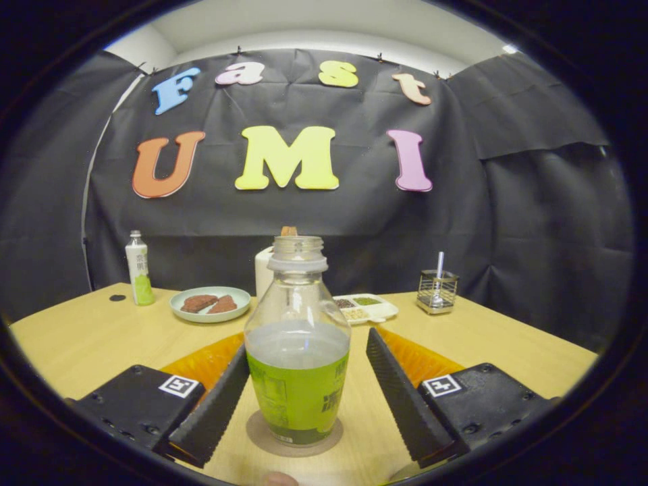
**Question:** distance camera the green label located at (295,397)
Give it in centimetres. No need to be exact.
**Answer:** 9

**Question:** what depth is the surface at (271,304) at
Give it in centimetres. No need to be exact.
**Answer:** 11

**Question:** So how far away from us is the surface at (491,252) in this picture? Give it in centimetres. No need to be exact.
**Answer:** 76

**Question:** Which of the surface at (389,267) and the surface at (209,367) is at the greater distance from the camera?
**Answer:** surface at (389,267)

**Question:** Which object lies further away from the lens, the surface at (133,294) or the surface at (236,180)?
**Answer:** surface at (236,180)

